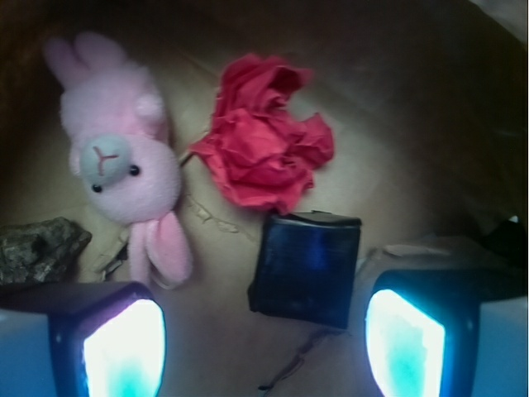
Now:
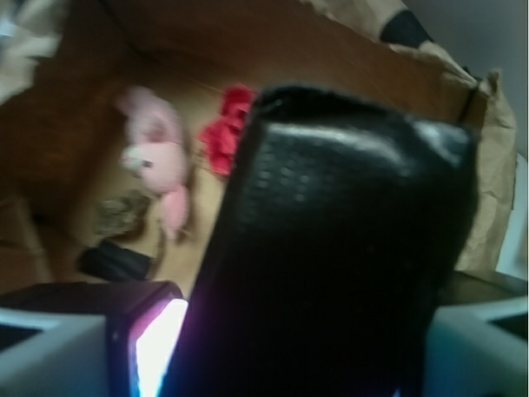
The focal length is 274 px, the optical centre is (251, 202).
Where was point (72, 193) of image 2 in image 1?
out of view
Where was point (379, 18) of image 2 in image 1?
out of view
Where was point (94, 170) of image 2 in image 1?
[10, 170]
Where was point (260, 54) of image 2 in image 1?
[295, 22]
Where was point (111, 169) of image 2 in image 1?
[35, 172]
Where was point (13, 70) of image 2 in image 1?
out of view
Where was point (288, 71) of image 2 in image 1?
[335, 60]
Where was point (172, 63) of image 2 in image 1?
[147, 13]
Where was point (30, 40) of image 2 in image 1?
out of view
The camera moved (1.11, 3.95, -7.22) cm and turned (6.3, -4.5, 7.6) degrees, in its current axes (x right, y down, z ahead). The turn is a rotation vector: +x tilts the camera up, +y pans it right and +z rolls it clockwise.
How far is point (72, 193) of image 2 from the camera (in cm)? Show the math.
In image 1: out of view, so can't triangulate
Estimated depth ≈ 20.9 cm
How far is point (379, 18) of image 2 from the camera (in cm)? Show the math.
In image 1: out of view, so can't triangulate
Estimated depth ≈ 9.1 cm
